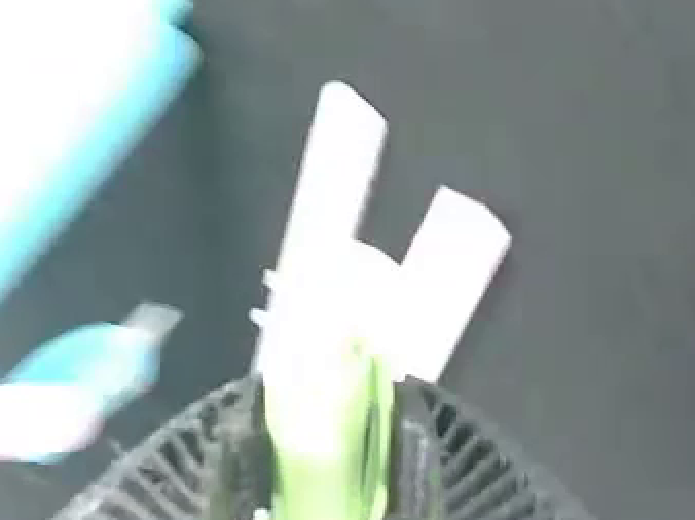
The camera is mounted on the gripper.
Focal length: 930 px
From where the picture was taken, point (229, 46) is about 32 centimeters away.
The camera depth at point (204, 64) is 32 centimeters.
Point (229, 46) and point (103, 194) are 7 centimeters apart.
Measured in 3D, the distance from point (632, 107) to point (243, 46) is 13 centimeters.
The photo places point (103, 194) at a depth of 32 centimeters.
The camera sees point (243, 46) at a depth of 32 centimeters.
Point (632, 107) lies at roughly 30 centimeters from the camera.
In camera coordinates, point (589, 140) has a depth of 30 centimeters.
